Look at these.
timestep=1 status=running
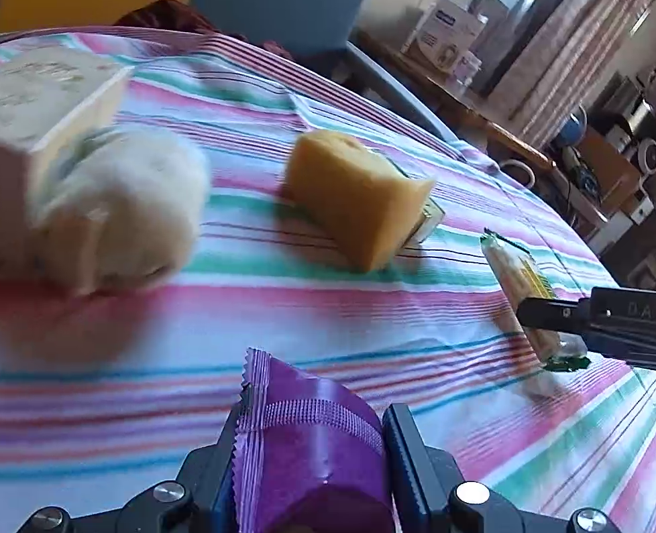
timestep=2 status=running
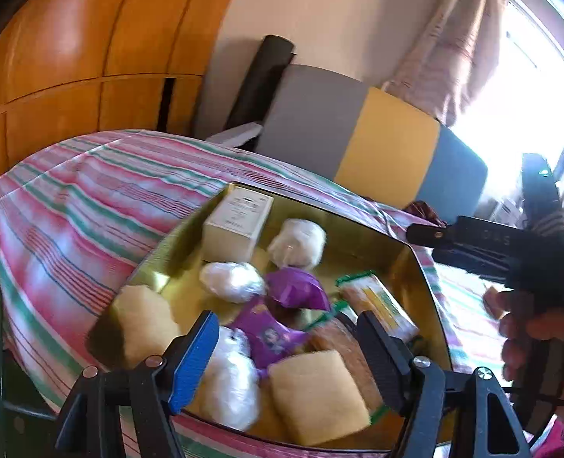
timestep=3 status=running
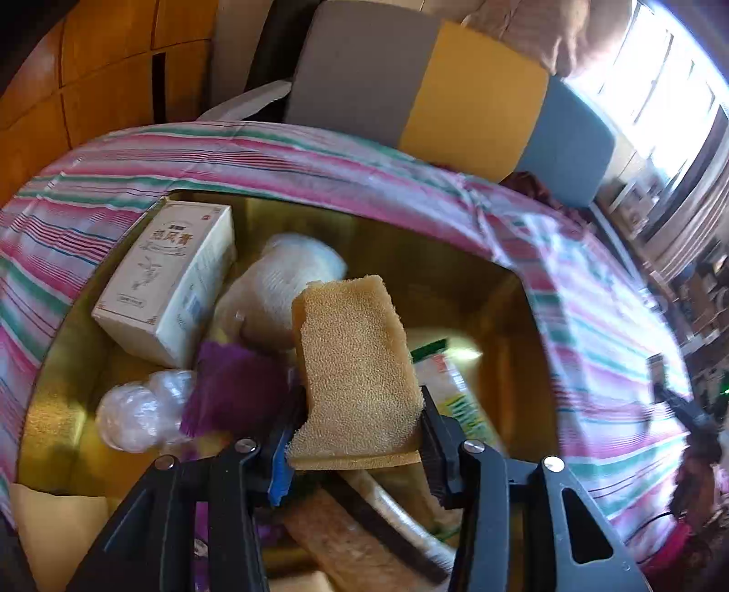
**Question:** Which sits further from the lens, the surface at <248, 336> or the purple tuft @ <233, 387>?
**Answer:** The surface at <248, 336>.

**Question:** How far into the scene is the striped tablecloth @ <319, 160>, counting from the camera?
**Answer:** Around 29.3 centimeters.

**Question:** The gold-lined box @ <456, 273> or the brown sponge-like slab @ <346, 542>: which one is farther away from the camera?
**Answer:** The gold-lined box.

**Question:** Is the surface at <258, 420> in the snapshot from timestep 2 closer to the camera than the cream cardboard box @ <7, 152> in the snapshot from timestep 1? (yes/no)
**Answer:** No.

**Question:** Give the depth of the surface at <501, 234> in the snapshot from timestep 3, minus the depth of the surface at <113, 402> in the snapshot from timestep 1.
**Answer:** 19.3 centimeters.

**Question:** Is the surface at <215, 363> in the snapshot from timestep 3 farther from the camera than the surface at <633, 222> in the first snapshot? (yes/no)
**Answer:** No.

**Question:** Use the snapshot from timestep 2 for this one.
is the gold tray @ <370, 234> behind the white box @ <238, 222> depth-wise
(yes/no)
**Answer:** Yes.

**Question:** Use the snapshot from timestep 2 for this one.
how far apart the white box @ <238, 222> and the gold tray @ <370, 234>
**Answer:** Around 18.4 centimeters.

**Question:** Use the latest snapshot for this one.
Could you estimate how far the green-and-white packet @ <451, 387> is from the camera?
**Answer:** Around 14.2 centimeters.

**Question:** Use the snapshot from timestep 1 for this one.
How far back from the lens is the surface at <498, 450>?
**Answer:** Around 16.9 centimeters.

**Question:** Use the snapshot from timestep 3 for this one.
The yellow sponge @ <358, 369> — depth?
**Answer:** Around 10.0 centimeters.

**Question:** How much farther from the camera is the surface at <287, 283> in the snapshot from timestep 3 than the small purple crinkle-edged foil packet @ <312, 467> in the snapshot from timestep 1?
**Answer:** 6.2 centimeters.

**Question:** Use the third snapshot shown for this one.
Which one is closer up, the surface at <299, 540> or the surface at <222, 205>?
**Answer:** The surface at <299, 540>.

